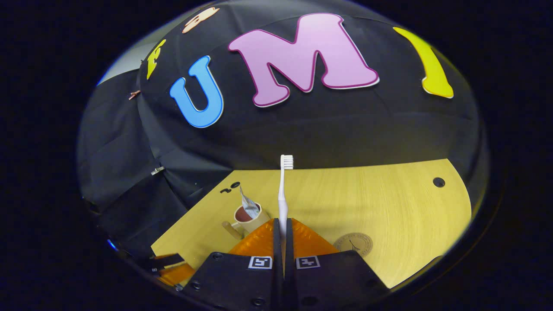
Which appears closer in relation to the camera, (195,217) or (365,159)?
(365,159)

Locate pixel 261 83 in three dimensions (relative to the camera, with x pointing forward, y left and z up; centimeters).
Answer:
(34.7, 4.6, 25.2)

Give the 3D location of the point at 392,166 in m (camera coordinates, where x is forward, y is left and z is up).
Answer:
(0.375, -0.416, -0.029)

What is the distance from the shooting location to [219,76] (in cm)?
35.6

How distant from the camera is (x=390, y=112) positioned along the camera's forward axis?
27.1 centimetres

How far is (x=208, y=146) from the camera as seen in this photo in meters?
0.633

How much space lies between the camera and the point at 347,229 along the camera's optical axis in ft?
0.846

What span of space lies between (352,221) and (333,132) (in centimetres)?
29.4

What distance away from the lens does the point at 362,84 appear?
26.0 centimetres

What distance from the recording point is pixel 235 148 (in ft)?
1.956

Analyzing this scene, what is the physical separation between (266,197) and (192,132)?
49.6 cm

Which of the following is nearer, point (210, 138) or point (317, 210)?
point (317, 210)

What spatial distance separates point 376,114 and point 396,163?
23.4 cm

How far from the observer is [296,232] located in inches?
3.98

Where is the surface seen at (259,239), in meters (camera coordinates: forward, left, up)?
(0.090, 0.013, -0.070)

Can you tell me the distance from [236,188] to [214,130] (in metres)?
0.313

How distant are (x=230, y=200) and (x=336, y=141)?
1.574ft

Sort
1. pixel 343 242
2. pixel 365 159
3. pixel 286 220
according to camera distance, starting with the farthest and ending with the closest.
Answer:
pixel 365 159 → pixel 343 242 → pixel 286 220

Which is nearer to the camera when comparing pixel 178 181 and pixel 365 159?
pixel 365 159

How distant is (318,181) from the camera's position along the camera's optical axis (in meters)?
0.479

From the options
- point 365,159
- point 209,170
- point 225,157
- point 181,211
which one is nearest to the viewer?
point 365,159

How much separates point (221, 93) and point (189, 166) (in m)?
0.591

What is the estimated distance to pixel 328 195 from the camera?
1.292ft
